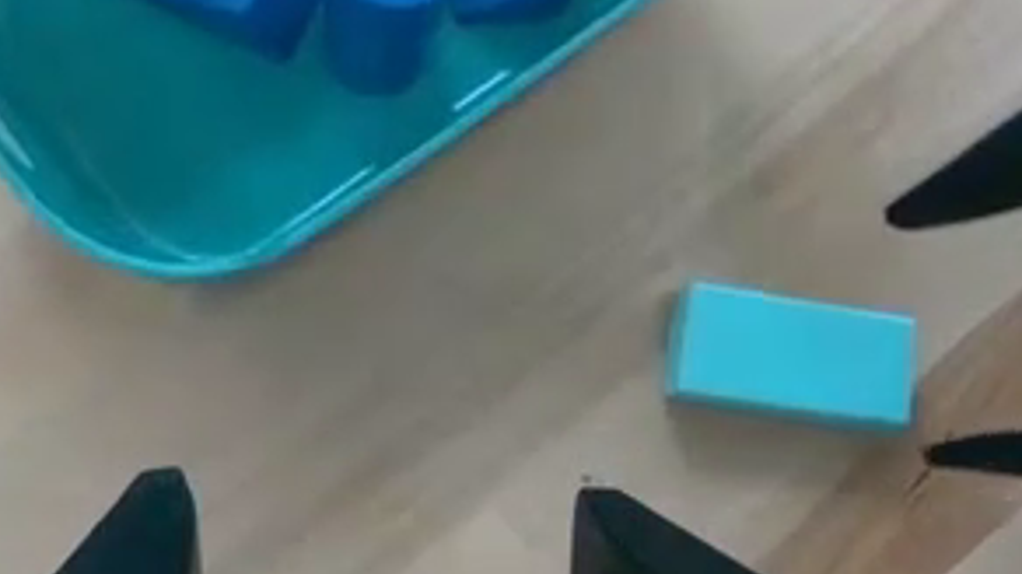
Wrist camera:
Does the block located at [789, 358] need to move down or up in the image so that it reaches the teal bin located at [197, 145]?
Up.
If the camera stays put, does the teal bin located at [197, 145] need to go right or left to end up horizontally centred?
Right.
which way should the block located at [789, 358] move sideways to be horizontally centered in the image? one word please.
Left.
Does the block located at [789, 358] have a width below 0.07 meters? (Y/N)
Y.
